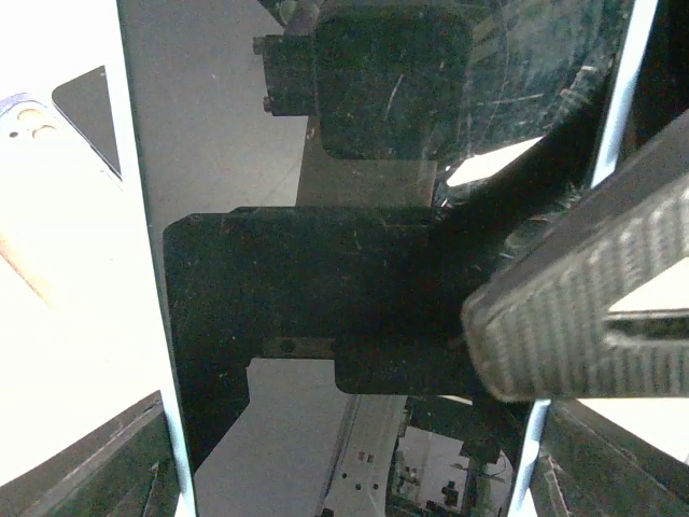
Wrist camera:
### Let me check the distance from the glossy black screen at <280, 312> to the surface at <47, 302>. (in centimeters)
Approximately 26 cm

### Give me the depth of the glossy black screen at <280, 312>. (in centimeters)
Approximately 8 cm

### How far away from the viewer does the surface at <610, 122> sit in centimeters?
Approximately 6 cm

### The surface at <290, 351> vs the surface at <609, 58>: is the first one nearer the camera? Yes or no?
No

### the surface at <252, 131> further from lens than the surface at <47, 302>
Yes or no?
No

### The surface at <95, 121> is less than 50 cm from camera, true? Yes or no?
Yes

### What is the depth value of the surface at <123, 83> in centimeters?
Approximately 6 cm

